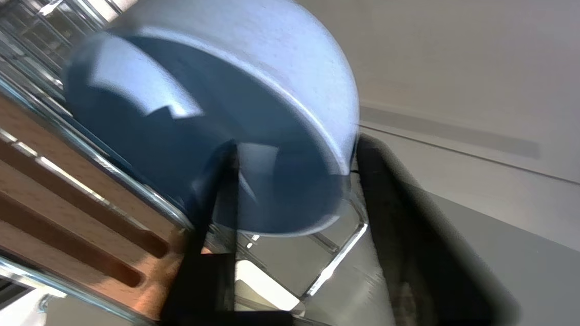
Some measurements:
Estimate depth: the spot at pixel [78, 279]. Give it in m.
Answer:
Close to 0.126 m.
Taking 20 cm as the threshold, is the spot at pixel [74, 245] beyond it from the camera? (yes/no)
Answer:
No.
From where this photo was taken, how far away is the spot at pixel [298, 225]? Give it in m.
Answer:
It's roughly 0.137 m from the lens.
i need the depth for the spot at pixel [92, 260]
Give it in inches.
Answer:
Close to 5.0 in.
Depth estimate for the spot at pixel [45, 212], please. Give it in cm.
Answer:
Approximately 11.5 cm.
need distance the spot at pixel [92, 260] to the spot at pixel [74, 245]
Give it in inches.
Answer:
Looks like 0.4 in.
